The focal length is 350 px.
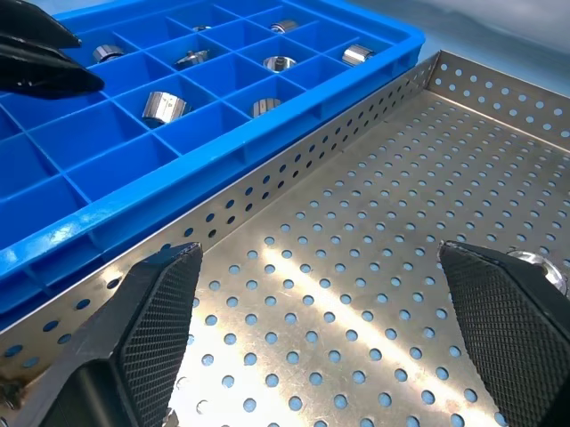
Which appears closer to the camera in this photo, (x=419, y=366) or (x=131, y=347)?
(x=131, y=347)

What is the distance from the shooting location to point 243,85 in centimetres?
32.4

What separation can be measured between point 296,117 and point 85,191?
145 millimetres

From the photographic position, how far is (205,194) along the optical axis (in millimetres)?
212

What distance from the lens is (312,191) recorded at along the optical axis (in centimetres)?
27.1

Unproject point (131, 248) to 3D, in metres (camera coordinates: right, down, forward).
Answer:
(-0.075, 0.017, 0.176)

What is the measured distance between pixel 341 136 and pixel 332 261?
11.2 centimetres

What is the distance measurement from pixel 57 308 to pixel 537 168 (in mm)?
366

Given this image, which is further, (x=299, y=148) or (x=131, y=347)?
(x=299, y=148)

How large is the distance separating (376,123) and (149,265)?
293 millimetres

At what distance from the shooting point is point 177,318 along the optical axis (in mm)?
82

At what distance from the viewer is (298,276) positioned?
22.3 centimetres

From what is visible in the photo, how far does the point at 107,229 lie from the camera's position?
0.569 feet

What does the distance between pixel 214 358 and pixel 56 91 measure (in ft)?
0.59

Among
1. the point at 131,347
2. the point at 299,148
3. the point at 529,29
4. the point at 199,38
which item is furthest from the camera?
the point at 529,29

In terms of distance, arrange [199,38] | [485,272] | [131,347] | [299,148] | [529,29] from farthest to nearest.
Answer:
[529,29] → [199,38] → [299,148] → [485,272] → [131,347]

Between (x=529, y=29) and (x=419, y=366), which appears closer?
(x=419, y=366)

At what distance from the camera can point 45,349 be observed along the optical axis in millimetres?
168

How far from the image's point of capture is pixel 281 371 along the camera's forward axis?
18.4 cm

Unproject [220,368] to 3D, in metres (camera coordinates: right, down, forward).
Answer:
(-0.032, 0.081, 0.184)

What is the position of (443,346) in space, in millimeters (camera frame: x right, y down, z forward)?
(91, 74, 197)

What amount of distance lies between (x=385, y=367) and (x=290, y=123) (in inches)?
6.40

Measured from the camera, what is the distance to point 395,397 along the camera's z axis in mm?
179
